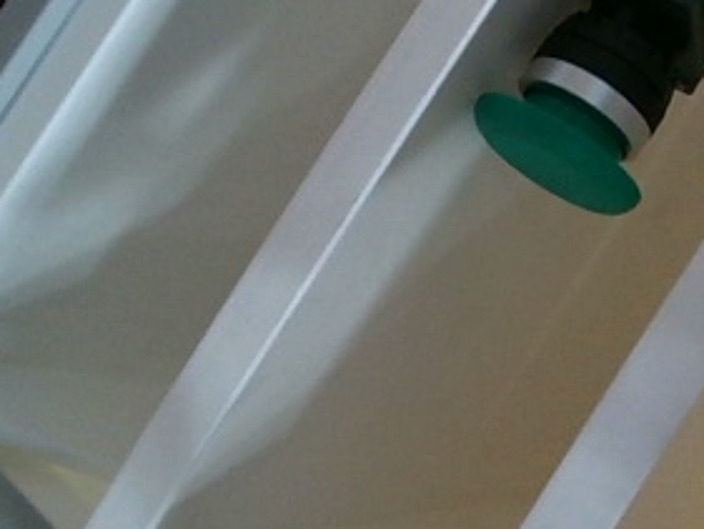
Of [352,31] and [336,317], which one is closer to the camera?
[336,317]

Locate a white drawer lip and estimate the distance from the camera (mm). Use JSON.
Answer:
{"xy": [690, 344], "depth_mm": 137}

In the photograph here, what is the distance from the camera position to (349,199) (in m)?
0.168

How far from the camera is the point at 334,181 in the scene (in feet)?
0.557

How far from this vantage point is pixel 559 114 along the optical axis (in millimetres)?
182

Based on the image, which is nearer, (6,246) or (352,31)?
(6,246)

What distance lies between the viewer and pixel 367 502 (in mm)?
254

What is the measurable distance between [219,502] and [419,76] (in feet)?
0.293

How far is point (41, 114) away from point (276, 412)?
0.075 m

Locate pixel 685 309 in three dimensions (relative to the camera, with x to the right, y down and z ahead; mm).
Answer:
(49, 7, 137)

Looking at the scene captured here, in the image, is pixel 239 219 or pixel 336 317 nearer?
pixel 336 317

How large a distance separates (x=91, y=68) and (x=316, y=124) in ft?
0.222

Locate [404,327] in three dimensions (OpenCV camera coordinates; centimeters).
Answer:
(1.2, 1.4, 21.3)

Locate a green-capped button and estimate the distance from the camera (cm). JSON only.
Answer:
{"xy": [587, 129], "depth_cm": 18.2}

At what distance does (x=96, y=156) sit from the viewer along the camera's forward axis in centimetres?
21.7

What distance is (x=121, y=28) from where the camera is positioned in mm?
201

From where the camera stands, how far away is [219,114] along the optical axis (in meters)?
0.233

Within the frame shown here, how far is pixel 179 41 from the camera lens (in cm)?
21.4

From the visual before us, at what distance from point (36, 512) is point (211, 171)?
87 millimetres
